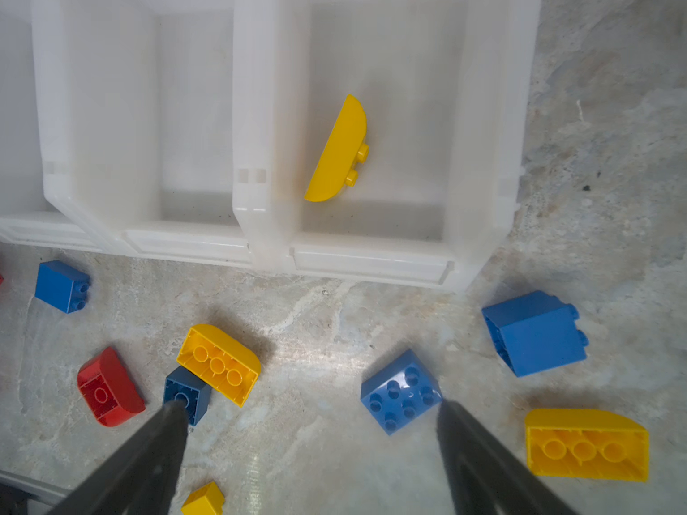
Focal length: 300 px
Is the blue square lego located at (401, 390) to the gripper's left or to its right?

Right.

Is the curved yellow lego located at (345, 152) higher or lower than the gripper's aim point in the wrist camera, and by what distance?

Up by 5.4 cm.

How far are the pincers' tips from the studded blue lego located at (538, 342)?

15.4 cm.

Left or right of the gripper: the curved yellow lego located at (345, 152)?

Right.

how far forward must the claw go to be level with the curved yellow lego located at (345, 152)

12.4 cm.

